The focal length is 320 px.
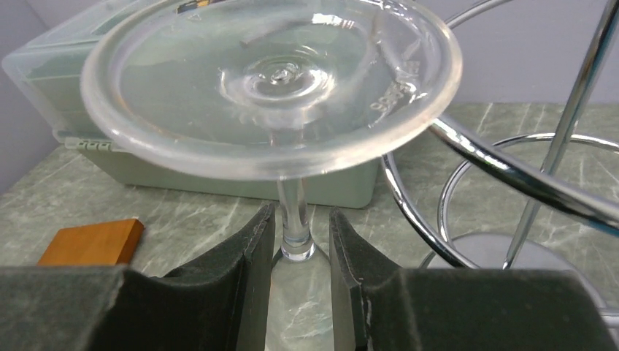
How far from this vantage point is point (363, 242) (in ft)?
0.325

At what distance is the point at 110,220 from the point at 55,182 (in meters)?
0.195

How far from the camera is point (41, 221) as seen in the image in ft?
1.579

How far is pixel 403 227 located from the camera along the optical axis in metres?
0.342

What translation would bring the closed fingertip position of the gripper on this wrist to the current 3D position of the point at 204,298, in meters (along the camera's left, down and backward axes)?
(0.012, 0.001, 0.098)

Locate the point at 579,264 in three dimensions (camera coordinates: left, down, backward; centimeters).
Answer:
(-23.3, 7.9, -27.6)

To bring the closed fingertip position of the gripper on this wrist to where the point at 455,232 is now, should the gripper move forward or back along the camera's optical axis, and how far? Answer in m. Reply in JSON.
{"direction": "forward", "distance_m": 0.175}

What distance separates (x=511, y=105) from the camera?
0.430 metres

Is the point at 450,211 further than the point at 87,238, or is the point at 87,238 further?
the point at 87,238

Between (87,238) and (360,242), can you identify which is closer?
(360,242)

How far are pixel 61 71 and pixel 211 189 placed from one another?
204 mm

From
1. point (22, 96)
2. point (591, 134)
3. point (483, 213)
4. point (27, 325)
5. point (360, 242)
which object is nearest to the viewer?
point (27, 325)

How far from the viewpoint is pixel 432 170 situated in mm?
384

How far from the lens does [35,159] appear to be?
0.614 meters

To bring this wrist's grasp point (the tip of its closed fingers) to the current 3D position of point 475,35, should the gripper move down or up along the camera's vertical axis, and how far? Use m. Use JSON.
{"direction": "up", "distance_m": 0.189}

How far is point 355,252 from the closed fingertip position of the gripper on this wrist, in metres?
0.062

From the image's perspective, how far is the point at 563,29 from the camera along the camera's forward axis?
353 mm

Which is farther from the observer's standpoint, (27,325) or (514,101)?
(514,101)

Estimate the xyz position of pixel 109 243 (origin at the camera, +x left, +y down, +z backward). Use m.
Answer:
(0.255, 0.087, -0.390)

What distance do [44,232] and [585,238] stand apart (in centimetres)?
67.6

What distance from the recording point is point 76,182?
0.532 meters

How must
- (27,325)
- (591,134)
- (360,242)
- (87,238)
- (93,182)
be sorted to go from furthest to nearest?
(93,182) → (87,238) → (591,134) → (360,242) → (27,325)

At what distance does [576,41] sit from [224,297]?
0.467m

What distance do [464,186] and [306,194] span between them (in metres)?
0.180

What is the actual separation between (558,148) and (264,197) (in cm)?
31.6

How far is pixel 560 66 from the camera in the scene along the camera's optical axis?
382 millimetres

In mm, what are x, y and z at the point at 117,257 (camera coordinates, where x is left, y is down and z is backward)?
(235, 99, -372)
